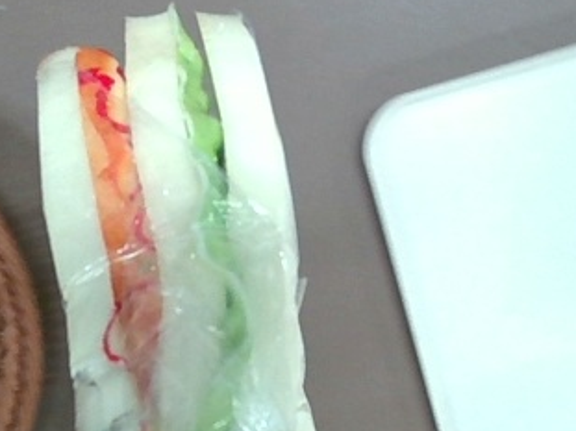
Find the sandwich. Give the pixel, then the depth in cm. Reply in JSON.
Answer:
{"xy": [167, 295], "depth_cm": 12.5}

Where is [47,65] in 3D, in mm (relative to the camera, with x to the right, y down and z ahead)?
(-54, -34, 157)

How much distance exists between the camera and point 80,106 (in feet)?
0.48

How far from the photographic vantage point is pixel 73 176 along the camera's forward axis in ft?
0.46

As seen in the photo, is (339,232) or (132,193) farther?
(339,232)

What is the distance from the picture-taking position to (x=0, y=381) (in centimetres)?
44.1

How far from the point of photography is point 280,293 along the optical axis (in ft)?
0.43

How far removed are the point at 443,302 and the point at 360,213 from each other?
0.252 feet

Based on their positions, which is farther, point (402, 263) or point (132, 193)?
point (402, 263)

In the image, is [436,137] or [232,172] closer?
[232,172]

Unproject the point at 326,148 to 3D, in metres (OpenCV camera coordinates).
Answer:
(0.023, -0.041, 0.442)

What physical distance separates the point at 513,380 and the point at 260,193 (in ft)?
1.23

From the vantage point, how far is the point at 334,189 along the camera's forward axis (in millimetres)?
447

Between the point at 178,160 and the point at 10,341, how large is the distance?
0.33 metres

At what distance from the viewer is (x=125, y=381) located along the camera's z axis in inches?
4.69

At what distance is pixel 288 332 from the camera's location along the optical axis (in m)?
0.13

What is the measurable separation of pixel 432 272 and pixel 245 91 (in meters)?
0.32

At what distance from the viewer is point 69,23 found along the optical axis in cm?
42.6
